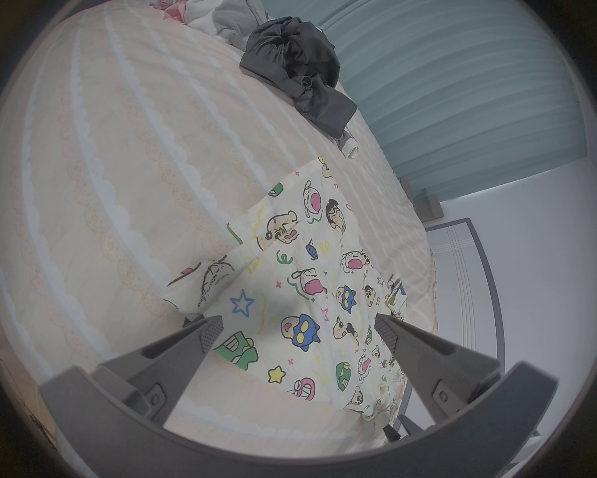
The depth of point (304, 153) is 27.5 cm.
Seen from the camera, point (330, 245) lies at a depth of 24.9 cm.
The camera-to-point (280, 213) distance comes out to 19.8 cm.
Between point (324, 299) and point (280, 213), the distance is 12.5 cm.
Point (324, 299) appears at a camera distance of 20.1 cm.
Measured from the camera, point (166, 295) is 10.4 cm away.
